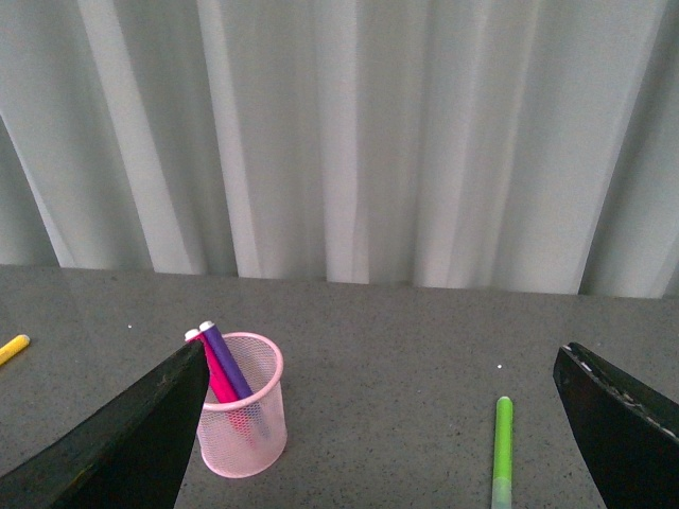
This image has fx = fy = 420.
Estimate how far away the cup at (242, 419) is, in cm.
36.8
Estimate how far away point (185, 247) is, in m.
0.655
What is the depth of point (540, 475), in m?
0.369
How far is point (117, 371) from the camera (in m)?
0.489
